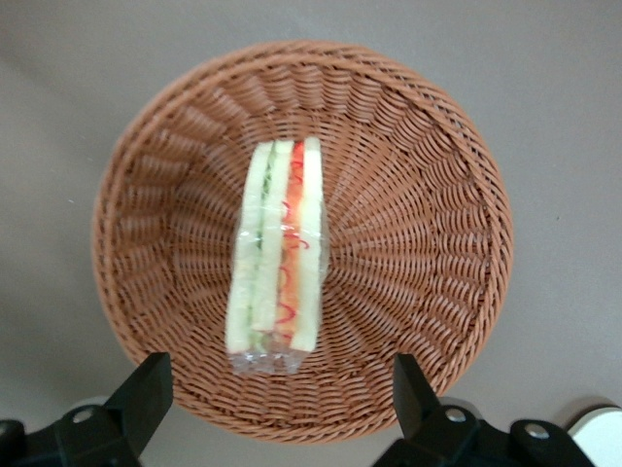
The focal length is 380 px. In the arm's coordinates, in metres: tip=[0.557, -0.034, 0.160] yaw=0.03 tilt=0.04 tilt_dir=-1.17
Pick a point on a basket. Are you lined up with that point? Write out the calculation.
Basket: at (428, 243)
Going straight down, the gripper lands at: (289, 325)
Offset right in the image ≈ 0.108 m
Offset up in the image ≈ 0.018 m
Image right, in the arm's axes = (cos(yaw), sin(yaw)) = (cos(0.03), sin(0.03)) = (1.000, 0.030)
Image up, in the arm's axes = (-sin(yaw), cos(yaw)) = (-0.030, 1.000)
Move = offset right × image right + offset up × image up = 0.108 × (1.000, 0.030) + 0.018 × (-0.030, 1.000) = (0.107, 0.021) m
Goal = tip + move = (0.557, -0.034) + (0.107, 0.021) = (0.664, -0.013) m
Length of the move = √(0.107² + 0.021²) = 0.109 m
Lined up (within 0.02 m)? 0.109 ≥ 0.02, so no
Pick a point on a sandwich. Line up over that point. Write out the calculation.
Sandwich: at (277, 253)
Going straight down, the gripper lands at: (289, 325)
Offset right in the image ≈ -0.007 m
Offset up in the image ≈ 0.033 m
Image right, in the arm's axes = (cos(yaw), sin(yaw)) = (cos(0.03), sin(0.03)) = (1.000, 0.030)
Image up, in the arm's axes = (-sin(yaw), cos(yaw)) = (-0.030, 1.000)
Move = offset right × image right + offset up × image up = -0.007 × (1.000, 0.030) + 0.033 × (-0.030, 1.000) = (-0.008, 0.033) m
Goal = tip + move = (0.557, -0.034) + (-0.008, 0.033) = (0.549, -0.001) m
Length of the move = √((-0.008)² + 0.033²) = 0.034 m
Lined up before moving (within 0.02 m)? 0.034 ≥ 0.02, so no
